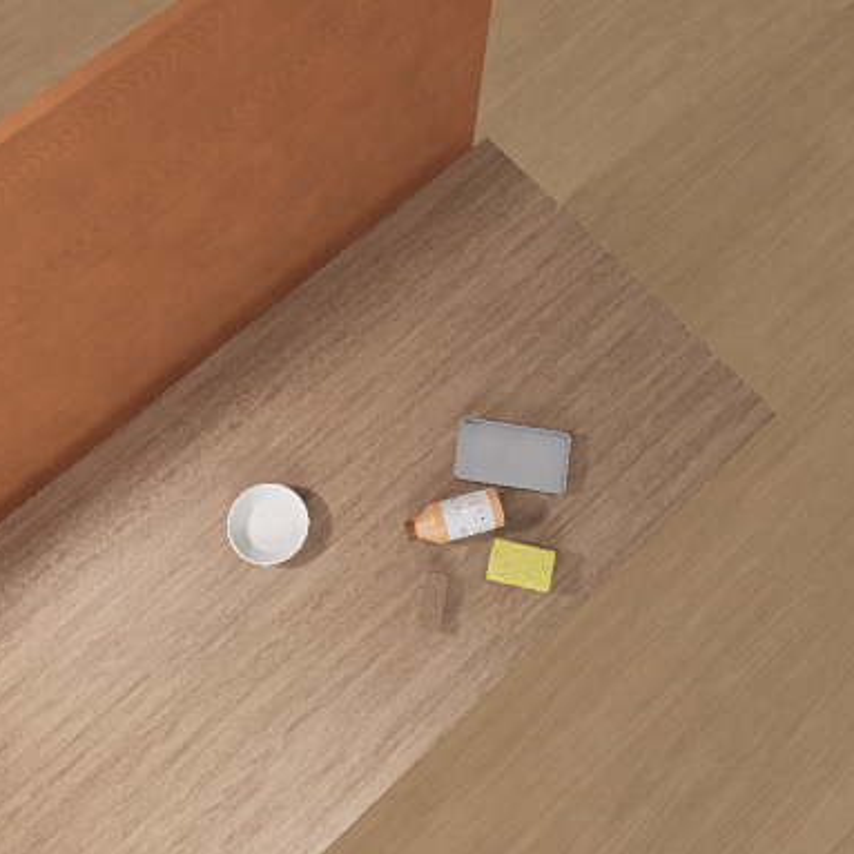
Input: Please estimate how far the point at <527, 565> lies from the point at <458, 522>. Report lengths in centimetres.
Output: 12
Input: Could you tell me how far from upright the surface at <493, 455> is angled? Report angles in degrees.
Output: 90
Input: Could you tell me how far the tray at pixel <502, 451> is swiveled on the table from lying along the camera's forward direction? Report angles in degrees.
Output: 86
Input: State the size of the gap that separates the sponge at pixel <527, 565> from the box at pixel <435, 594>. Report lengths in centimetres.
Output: 6
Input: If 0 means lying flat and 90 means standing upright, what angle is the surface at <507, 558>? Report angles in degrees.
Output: 0
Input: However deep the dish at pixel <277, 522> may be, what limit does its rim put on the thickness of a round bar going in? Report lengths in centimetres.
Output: 12
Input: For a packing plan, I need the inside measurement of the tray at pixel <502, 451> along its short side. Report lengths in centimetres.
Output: 9
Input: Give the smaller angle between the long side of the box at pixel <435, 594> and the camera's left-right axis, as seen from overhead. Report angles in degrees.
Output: 80
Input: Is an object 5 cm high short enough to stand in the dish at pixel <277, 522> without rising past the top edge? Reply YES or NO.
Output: NO
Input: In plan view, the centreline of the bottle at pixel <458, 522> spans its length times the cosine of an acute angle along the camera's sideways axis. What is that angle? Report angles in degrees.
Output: 16
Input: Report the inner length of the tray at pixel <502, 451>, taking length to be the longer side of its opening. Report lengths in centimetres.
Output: 17
